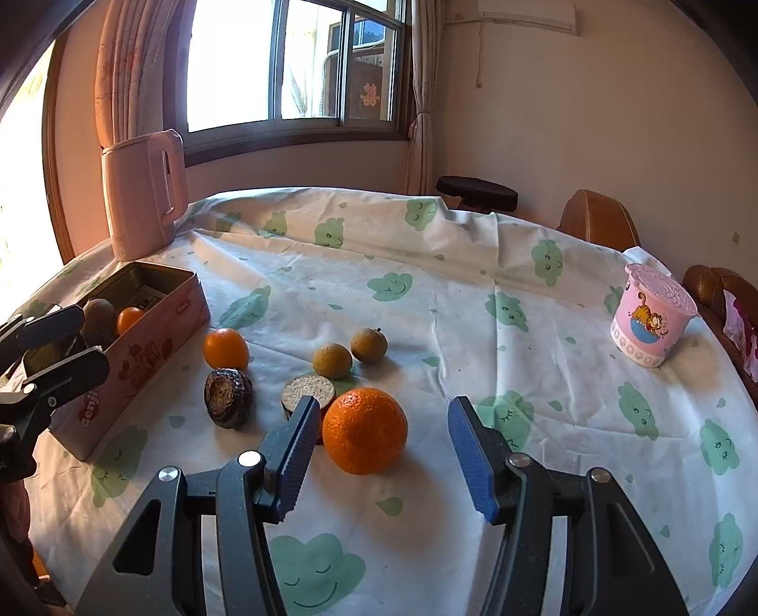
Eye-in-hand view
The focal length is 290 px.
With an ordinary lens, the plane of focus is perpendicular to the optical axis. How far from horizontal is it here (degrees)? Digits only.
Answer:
55
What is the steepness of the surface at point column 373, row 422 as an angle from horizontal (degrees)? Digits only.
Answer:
30
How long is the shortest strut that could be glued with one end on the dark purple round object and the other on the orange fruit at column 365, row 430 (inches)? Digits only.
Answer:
2
